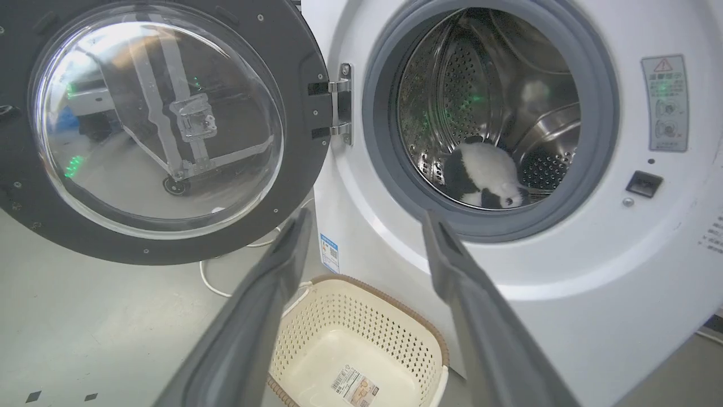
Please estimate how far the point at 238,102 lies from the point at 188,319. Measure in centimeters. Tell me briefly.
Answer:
Looks like 59.1 centimeters.
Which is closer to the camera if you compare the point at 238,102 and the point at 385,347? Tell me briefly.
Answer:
the point at 238,102
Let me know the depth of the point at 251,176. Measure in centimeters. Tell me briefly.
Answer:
Roughly 38.0 centimeters from the viewpoint.
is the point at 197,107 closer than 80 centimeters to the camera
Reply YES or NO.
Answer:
YES
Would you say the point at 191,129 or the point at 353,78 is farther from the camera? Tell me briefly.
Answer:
Probably the point at 353,78.
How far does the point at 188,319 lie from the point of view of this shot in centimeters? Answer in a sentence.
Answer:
The point at 188,319 sits about 67.0 centimeters away.
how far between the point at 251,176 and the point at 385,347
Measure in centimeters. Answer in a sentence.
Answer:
I'd say 44.4 centimeters.
